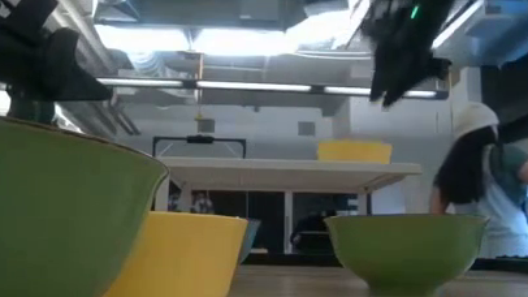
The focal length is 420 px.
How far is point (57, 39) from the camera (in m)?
0.406
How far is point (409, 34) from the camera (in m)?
0.600
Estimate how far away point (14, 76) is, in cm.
45.2
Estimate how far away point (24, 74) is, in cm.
45.4
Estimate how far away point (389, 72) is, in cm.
60.9
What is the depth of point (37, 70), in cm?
41.6
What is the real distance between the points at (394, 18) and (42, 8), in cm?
47.1
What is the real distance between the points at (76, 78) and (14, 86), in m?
0.065
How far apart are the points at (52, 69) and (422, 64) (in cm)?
52.8
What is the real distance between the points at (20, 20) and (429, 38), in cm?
52.5
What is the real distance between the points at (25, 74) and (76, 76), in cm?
5.5
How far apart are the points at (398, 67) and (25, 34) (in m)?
0.476
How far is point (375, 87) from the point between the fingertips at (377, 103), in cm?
3.1
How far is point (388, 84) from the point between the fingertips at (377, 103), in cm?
4.2
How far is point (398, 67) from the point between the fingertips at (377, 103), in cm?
7.0
